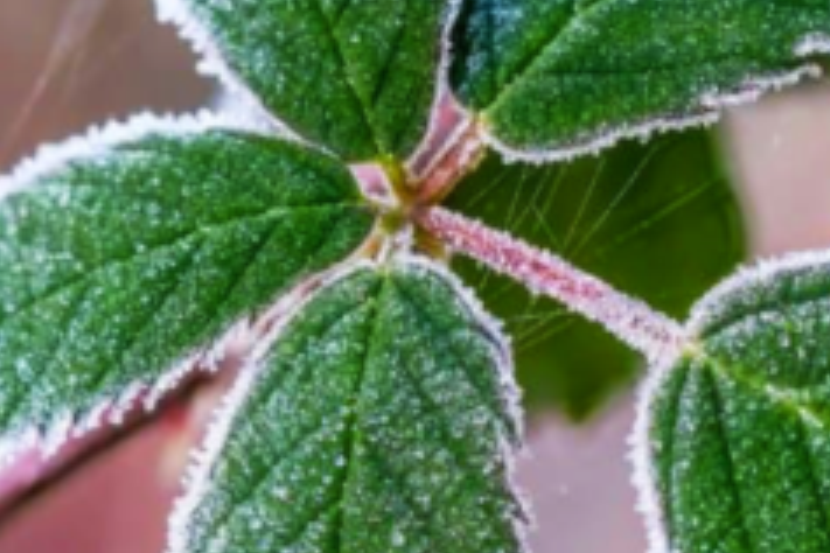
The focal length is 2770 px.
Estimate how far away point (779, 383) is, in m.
0.146
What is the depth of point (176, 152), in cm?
15.0
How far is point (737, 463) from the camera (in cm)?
14.5
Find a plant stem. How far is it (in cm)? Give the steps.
Location: (558, 281)
Endpoints: (418, 211), (681, 348)
Size in pixels = √((681 − 418)² + (348 − 211)²) = 297 px
Real size ≈ 1.6 cm
Distance = focal length × real size ÷ size in pixels = 2770 × 1.6 ÷ 297 = 14.9 cm
